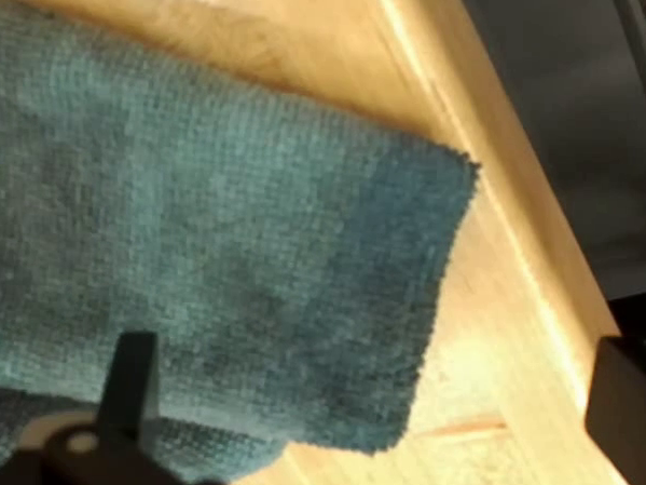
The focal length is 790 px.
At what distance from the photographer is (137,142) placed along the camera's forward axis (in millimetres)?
162

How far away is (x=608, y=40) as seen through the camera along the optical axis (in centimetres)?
113.3

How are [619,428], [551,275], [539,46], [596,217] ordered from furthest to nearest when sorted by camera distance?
[596,217], [539,46], [551,275], [619,428]

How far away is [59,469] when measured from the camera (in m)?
0.102

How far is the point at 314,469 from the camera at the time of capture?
243 millimetres

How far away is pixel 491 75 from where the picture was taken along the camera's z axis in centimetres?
19.7

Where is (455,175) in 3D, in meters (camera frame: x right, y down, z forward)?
(0.025, -0.013, 0.156)

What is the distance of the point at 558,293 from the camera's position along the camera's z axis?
19.1 cm

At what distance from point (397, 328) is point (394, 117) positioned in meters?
0.046

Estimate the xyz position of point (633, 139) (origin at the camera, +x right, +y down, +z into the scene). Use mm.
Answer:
(440, -145, 1202)

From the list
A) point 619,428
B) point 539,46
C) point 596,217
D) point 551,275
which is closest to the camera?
point 619,428

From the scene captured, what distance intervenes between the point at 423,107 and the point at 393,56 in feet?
0.041

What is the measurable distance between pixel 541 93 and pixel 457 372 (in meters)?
1.052

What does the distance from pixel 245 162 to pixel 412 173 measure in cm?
3.3

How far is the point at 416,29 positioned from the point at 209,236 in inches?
2.34

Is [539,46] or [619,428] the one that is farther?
[539,46]

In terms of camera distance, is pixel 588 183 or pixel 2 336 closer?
pixel 2 336

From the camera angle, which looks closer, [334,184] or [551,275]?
[334,184]

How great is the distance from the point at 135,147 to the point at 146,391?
0.190ft

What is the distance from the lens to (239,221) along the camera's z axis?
0.160m

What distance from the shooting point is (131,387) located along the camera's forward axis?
0.127 meters

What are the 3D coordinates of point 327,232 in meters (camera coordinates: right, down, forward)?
(0.001, -0.002, 0.157)

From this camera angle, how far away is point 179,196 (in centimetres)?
16.3
